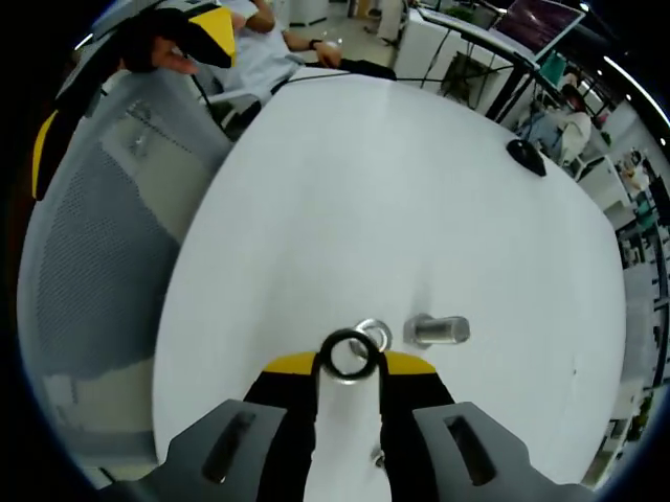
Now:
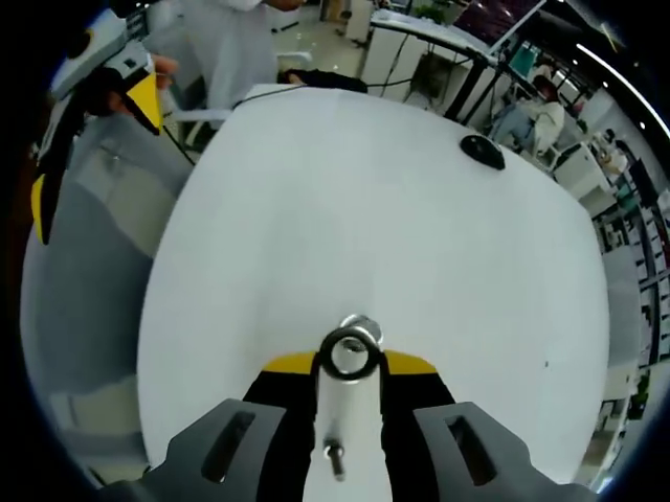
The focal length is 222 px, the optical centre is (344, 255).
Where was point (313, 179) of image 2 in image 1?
[372, 165]
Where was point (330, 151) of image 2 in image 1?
[387, 139]
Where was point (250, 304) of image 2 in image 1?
[302, 297]
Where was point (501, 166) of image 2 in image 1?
[543, 173]
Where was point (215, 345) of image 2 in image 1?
[255, 342]
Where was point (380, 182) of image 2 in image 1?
[439, 176]
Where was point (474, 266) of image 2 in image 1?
[523, 269]
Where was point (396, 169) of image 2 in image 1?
[452, 165]
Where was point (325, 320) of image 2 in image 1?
[386, 318]
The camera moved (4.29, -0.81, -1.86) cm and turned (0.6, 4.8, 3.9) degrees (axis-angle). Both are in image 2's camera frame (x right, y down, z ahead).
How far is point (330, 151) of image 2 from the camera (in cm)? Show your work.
Same point in image 1: (387, 139)
Lens distortion: too large to triangulate
Estimated depth ≈ 28.1 cm
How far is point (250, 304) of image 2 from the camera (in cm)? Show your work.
Same point in image 1: (302, 297)
Lens distortion: too large to triangulate
Estimated depth ≈ 19.9 cm
